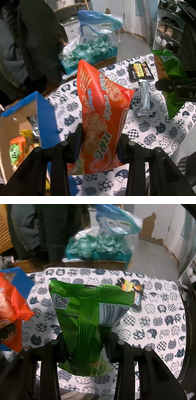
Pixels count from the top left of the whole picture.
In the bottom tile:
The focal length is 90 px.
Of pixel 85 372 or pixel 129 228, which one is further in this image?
pixel 129 228

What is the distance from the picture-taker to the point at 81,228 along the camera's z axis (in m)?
0.46

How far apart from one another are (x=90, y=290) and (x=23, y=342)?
0.30m

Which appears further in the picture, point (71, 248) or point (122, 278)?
point (71, 248)

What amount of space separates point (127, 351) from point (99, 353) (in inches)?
1.29

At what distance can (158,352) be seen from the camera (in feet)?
0.72

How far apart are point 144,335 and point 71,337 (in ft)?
0.83

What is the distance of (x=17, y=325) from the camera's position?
0.11 meters

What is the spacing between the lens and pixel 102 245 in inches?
14.36

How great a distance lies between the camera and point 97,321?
7.7cm

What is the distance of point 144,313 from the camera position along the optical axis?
28.0cm

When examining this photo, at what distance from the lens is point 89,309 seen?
7.6cm

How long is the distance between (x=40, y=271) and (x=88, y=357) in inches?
39.46

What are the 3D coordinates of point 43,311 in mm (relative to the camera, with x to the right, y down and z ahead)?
(-177, 33, 267)

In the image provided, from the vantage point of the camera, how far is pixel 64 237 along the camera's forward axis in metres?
0.35

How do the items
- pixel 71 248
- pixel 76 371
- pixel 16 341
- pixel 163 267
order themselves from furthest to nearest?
pixel 163 267 > pixel 71 248 > pixel 16 341 > pixel 76 371

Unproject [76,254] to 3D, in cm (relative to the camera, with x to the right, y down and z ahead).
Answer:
(-9.7, -22.9, 40.1)
